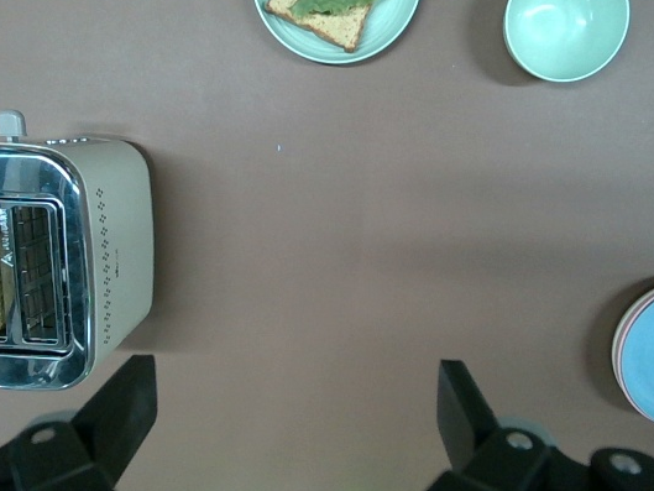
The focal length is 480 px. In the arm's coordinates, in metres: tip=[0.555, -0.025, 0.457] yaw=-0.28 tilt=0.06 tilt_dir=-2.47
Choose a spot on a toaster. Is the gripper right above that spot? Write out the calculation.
Toaster: at (67, 202)
Where the gripper would land: (332, 204)
Gap right in the picture ≈ -0.242 m
Gap up in the picture ≈ 0.031 m
Picture right, in the arm's axes = (cos(yaw), sin(yaw)) = (cos(-0.28), sin(-0.28)) = (0.961, -0.276)
Picture up, in the arm's axes = (-sin(yaw), cos(yaw)) = (0.276, 0.961)
Move = gap right * picture right + gap up * picture up = -0.242 * (0.961, -0.276) + 0.031 * (0.276, 0.961) = (-0.224, 0.097) m
New position = tip + move = (0.555, -0.025) + (-0.224, 0.097) = (0.331, 0.072) m
Distance to move = sqrt((-0.224)^2 + 0.097^2) = 0.244 m
Lined up (within 0.02 m)? 0.244 >= 0.02, so no
